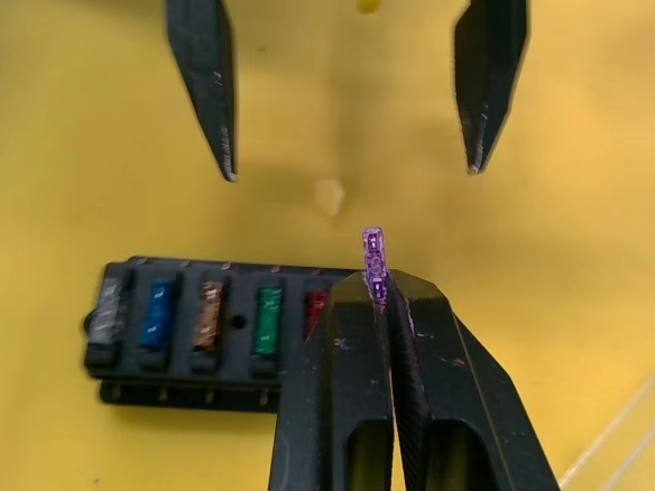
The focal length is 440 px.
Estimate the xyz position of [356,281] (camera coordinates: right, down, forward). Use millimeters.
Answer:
(6, 8, 92)

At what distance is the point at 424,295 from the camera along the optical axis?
0.257ft

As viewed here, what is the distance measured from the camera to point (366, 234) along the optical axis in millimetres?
125

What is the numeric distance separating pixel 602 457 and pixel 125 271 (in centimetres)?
16.4

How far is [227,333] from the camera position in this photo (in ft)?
0.42

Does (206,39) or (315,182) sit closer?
(206,39)

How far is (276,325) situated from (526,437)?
0.08 metres

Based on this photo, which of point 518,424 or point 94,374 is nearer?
point 518,424

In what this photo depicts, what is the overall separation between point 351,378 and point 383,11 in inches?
6.91

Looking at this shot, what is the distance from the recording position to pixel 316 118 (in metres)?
0.18

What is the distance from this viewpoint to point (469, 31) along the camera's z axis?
0.13 meters

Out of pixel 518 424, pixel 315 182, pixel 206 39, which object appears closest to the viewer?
pixel 518 424

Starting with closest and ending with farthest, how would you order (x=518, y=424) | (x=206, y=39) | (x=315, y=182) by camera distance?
(x=518, y=424) → (x=206, y=39) → (x=315, y=182)

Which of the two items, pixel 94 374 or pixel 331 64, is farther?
pixel 331 64

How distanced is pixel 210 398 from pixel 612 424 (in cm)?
13.3

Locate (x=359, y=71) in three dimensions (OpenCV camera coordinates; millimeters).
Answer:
(14, -74, 186)

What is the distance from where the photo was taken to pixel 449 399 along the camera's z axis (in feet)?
0.20

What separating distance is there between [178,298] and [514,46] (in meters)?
0.12

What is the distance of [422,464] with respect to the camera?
0.200ft

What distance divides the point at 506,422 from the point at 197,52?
10.6 centimetres

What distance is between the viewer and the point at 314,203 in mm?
171

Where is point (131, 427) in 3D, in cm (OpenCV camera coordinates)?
(-6.3, 5.9, 14.1)

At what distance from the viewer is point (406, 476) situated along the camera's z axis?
0.07 meters
